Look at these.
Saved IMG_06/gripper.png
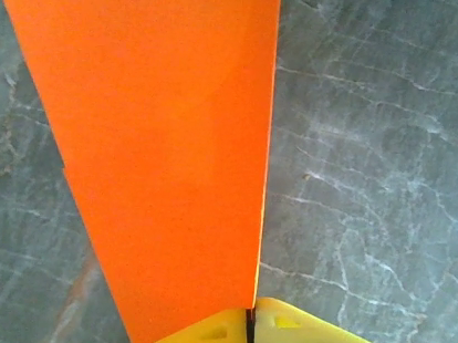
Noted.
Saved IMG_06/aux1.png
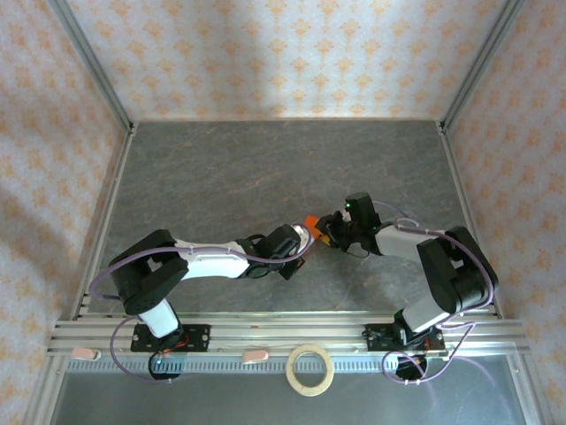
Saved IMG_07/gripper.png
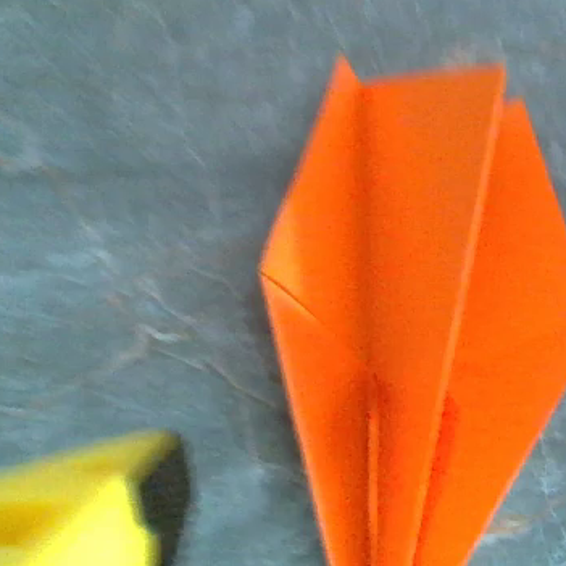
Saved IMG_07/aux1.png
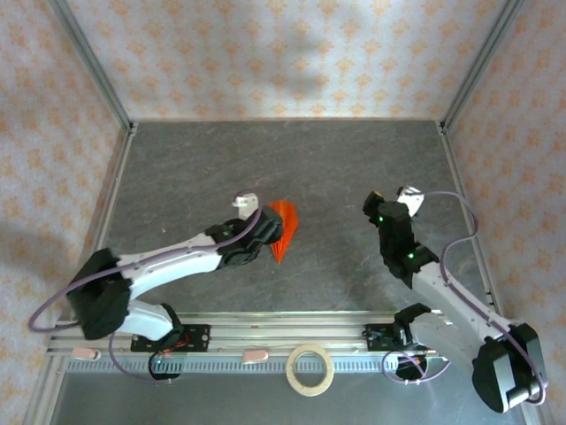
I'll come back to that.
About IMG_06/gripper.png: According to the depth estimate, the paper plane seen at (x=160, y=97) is 4.5 inches from the camera.
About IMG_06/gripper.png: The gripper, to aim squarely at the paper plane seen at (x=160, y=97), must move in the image up.
